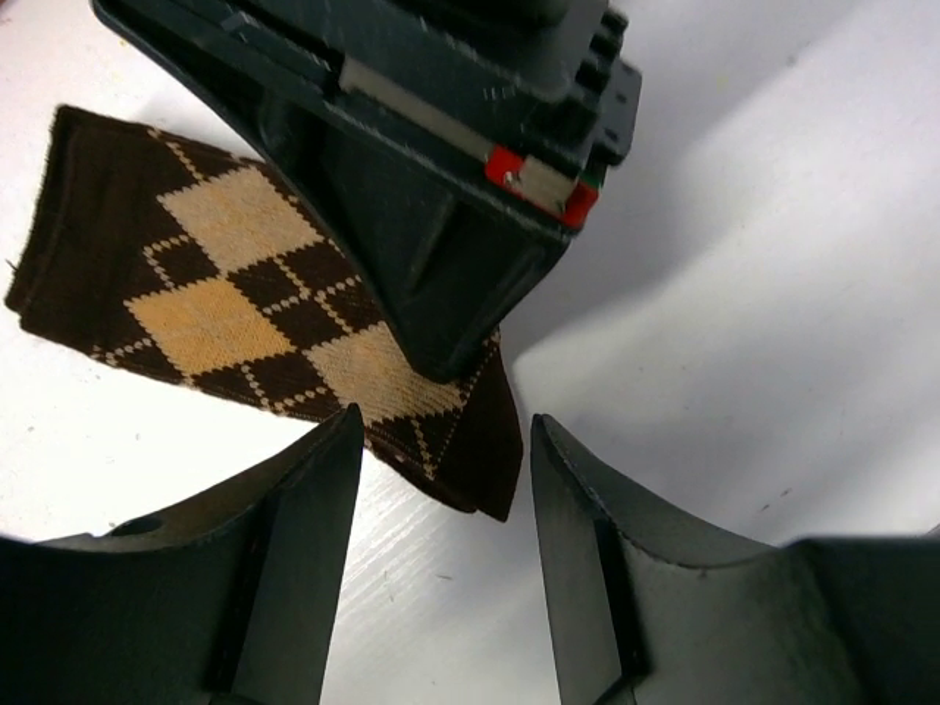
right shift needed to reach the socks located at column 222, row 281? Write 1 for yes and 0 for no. 0
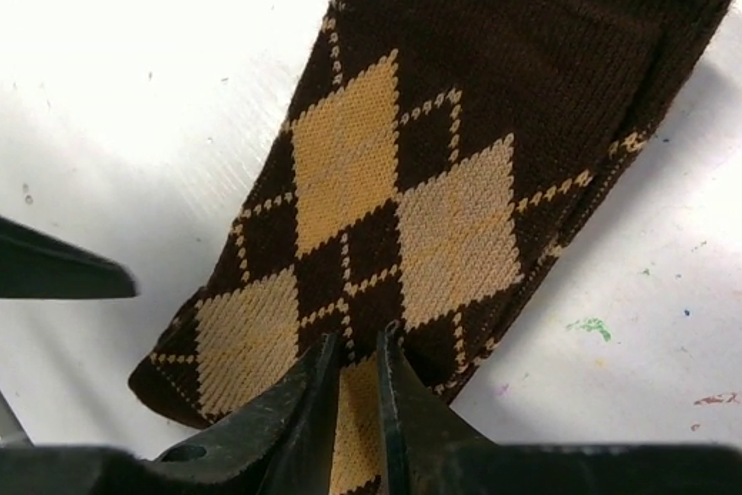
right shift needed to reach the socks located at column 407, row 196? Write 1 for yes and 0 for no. 1
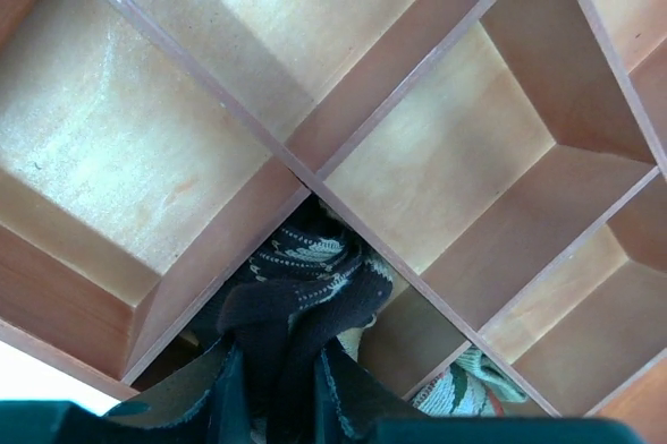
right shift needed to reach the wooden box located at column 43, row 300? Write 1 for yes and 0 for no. 0
